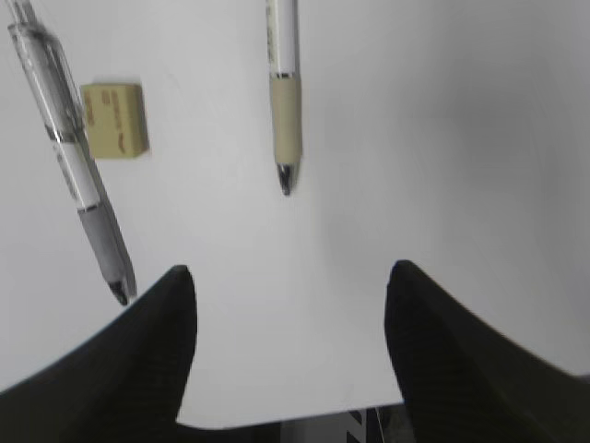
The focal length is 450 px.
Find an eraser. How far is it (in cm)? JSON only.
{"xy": [113, 108], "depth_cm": 19.5}
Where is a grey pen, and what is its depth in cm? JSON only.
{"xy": [40, 51], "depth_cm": 19.3}
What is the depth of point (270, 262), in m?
0.23
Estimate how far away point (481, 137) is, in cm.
20.3
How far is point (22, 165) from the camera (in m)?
0.22
